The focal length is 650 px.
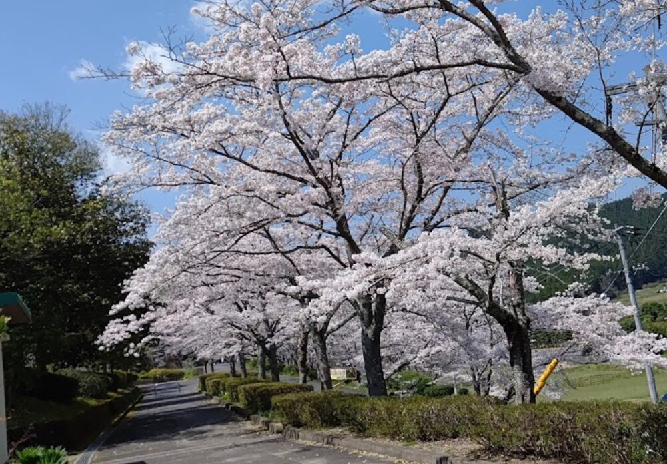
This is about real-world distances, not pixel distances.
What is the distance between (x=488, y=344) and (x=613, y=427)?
10543mm

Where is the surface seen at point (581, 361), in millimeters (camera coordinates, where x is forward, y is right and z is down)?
(15906, 6061, 3157)

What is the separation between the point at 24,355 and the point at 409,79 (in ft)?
38.1

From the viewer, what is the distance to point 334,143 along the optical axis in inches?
524

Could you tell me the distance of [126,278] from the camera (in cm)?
2086

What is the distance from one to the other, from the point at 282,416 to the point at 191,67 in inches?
379

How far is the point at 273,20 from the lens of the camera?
293 inches

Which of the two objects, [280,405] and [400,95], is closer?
[400,95]

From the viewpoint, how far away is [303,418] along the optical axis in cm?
1392

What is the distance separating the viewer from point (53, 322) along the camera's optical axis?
1700cm

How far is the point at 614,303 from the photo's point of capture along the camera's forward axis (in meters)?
14.2

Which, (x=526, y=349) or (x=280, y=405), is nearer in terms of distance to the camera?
(x=526, y=349)

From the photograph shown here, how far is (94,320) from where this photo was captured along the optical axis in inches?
808

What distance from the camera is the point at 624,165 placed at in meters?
8.23

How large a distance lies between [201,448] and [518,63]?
11.6m

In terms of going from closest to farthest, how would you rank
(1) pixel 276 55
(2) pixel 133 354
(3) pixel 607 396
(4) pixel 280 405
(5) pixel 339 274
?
(1) pixel 276 55 → (5) pixel 339 274 → (4) pixel 280 405 → (2) pixel 133 354 → (3) pixel 607 396

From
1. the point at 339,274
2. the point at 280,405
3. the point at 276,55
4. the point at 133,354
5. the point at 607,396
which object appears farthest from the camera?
the point at 607,396

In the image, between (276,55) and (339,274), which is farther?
(339,274)

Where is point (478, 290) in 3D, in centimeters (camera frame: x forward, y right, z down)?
(973, 216, 87)

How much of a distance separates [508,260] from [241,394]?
53.5ft

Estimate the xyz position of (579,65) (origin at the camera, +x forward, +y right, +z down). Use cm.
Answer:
(955, 361, -244)

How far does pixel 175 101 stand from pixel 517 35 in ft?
18.8

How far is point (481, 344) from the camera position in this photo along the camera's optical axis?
1661 cm
